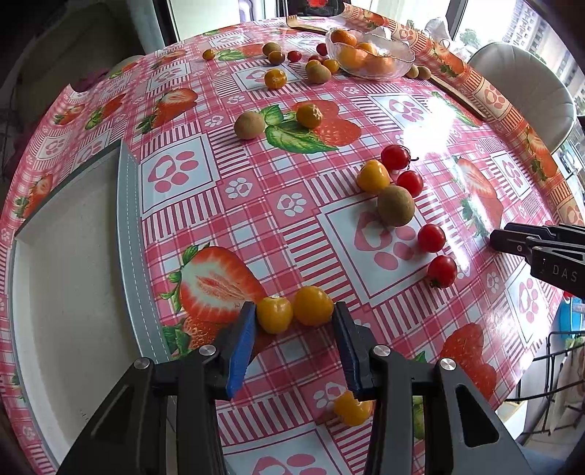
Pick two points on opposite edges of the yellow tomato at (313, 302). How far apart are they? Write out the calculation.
Real size ~ 2.1 cm
Edge pixels: (307, 325), (318, 287)
Size in pixels = sqrt((318 - 307)**2 + (325 - 287)**2) = 40 px
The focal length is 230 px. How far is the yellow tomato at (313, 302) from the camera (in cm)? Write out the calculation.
Depth = focal length * real size / size in pixels = 230 * 2.1 / 40 = 12.1 cm
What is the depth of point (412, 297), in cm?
12.9
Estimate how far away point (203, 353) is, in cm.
7.0
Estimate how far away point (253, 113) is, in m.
0.156
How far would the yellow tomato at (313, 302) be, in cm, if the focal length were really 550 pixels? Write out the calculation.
Depth = focal length * real size / size in pixels = 550 * 2.1 / 40 = 28.9 cm
